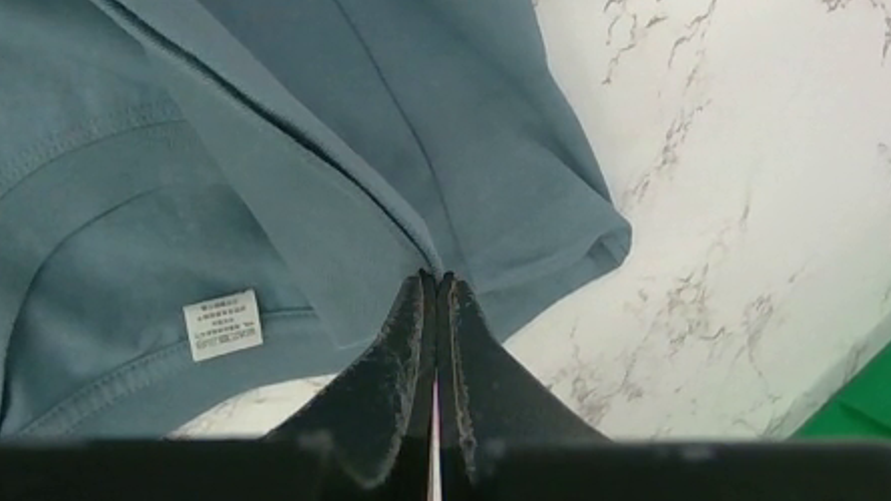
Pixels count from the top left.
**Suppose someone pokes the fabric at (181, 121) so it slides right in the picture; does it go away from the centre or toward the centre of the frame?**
toward the centre

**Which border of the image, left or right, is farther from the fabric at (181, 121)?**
right

